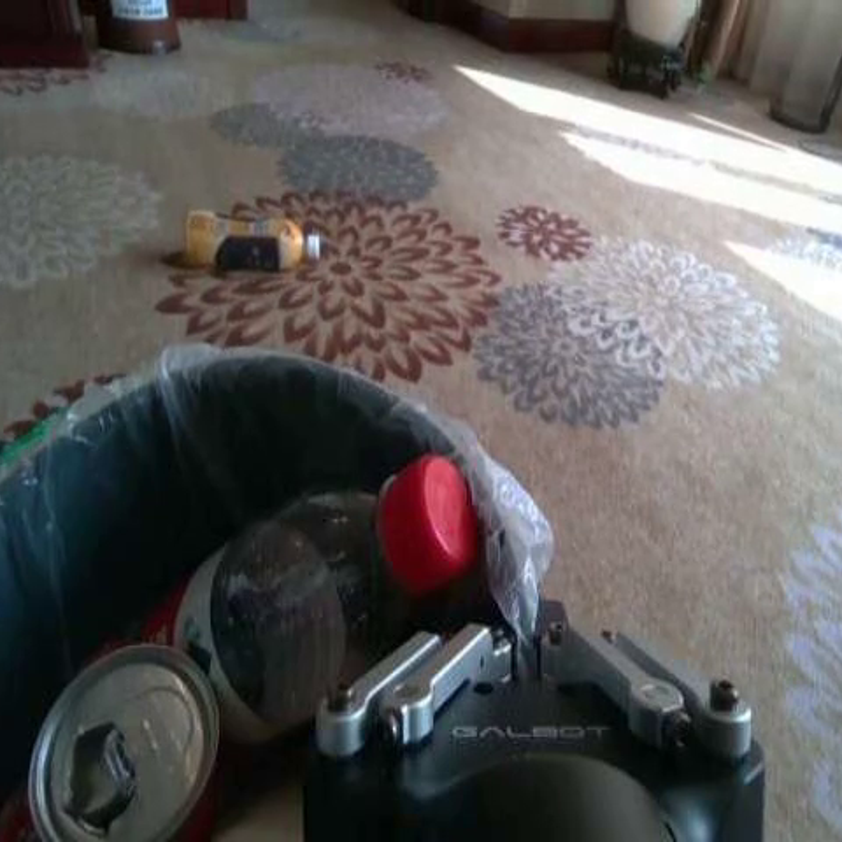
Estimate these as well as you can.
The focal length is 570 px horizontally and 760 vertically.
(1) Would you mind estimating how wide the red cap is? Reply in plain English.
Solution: The real width of the red cap is roughly 3.0 cm.
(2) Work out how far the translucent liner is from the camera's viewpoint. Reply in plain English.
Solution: From the look of it, the translucent liner is 21.7 cm from the camera.
